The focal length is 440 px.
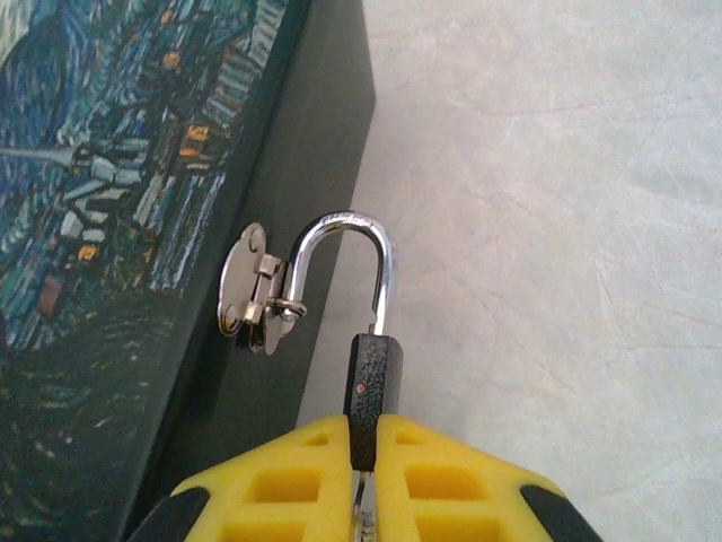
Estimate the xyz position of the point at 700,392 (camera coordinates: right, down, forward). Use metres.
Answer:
(0.108, 0.037, 0.137)

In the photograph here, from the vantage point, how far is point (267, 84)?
9.1 centimetres

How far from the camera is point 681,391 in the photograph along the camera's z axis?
138mm

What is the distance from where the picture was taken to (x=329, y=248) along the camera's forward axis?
0.519 ft

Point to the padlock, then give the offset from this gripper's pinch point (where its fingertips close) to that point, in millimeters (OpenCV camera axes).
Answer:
[372,385], offset (2, -12, -2)

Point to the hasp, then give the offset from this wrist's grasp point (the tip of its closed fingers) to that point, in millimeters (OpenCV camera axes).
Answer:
[251, 291], offset (-23, -31, -3)

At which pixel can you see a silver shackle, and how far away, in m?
[348, 218], 0.103 m

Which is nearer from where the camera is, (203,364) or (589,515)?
(203,364)

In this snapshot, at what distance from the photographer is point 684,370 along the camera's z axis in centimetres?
14.0

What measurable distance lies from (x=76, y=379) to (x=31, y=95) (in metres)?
0.069

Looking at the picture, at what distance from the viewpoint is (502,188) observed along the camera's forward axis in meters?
0.170

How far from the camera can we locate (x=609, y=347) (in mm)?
145

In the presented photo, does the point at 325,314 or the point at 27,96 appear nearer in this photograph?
the point at 27,96

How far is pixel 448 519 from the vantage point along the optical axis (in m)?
0.057

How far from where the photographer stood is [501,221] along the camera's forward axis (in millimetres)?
165

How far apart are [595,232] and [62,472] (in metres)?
0.167

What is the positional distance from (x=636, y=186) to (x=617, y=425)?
8.6cm

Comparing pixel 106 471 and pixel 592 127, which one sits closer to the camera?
pixel 106 471

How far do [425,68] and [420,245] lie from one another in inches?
3.34

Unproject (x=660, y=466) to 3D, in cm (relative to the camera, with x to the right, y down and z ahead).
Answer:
(9.2, 5.8, 13.2)
